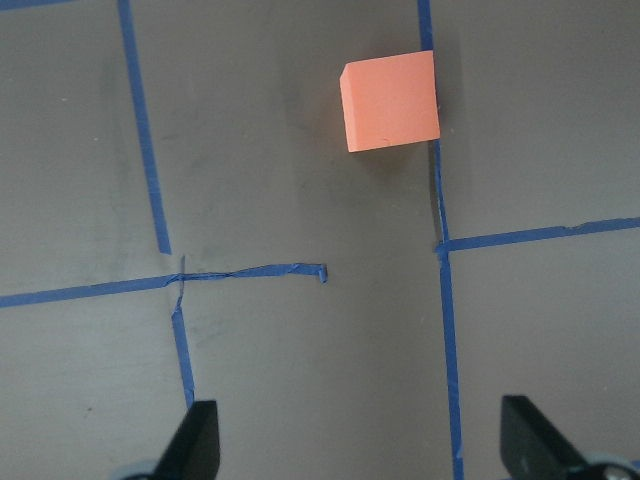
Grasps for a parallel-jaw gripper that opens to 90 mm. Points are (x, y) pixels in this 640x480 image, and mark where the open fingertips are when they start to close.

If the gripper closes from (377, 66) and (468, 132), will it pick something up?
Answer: No

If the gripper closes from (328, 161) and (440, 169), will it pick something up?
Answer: No

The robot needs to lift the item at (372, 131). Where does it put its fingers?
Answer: [[333, 114], [439, 98]]

